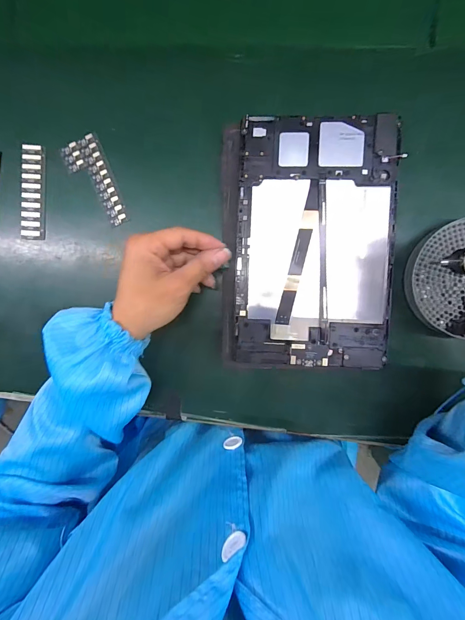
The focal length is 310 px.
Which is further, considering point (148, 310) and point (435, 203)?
point (435, 203)

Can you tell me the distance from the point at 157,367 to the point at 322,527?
0.680ft

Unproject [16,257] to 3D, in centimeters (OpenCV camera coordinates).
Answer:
(-24.1, -5.8, 33.8)

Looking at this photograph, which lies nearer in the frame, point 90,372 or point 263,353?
point 90,372

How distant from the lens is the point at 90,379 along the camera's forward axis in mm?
241

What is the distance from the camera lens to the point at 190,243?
273 millimetres

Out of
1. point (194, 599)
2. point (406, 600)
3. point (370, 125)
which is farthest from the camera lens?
point (370, 125)

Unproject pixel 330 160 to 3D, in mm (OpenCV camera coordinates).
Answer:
(95, -145, 299)

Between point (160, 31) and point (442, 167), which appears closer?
point (442, 167)

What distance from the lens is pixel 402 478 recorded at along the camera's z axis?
0.960 ft

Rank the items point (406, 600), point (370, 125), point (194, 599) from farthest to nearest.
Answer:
point (370, 125) → point (406, 600) → point (194, 599)

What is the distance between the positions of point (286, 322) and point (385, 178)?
166 millimetres

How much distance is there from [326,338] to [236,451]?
14.4 cm

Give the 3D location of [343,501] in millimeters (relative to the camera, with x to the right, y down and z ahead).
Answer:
(93, 161, 258)

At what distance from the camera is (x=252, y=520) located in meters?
0.218

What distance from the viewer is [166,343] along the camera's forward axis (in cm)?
32.7

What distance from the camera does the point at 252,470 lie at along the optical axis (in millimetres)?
272

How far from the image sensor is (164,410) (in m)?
0.336

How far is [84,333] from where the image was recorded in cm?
25.9

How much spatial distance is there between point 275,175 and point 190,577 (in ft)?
1.070

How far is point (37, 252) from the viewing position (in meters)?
0.336

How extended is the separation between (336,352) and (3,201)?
391 millimetres

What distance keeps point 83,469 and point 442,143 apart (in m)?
0.469
